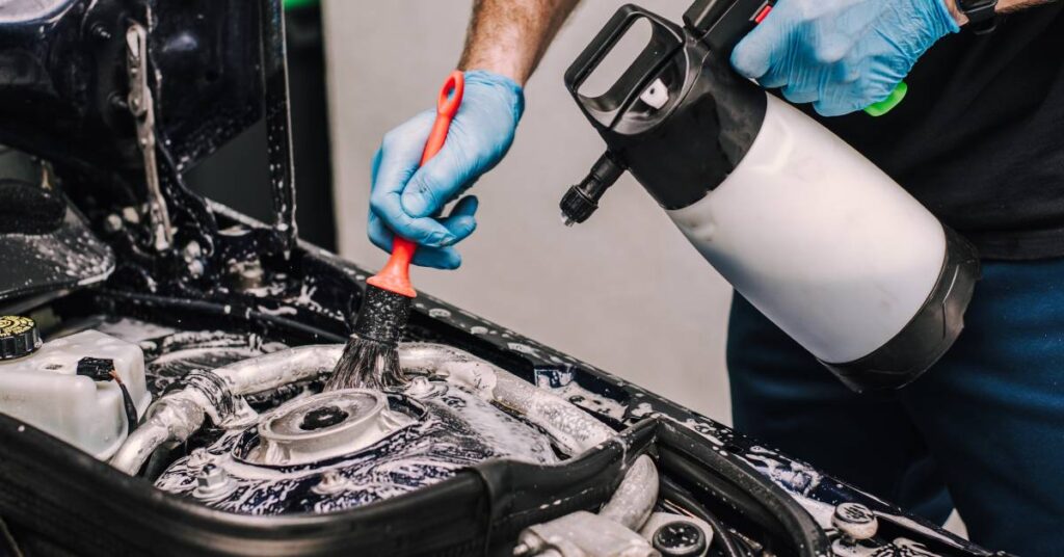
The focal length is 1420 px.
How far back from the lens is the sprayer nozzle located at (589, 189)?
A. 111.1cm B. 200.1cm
A

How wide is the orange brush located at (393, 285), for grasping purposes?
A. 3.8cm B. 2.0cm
A

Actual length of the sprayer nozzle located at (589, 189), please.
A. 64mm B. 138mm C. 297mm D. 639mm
A

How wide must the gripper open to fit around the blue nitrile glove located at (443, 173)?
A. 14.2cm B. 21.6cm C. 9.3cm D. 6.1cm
C

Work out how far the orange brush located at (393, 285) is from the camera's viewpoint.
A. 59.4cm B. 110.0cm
B

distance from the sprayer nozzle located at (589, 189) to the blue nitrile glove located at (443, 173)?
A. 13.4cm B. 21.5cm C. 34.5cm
A

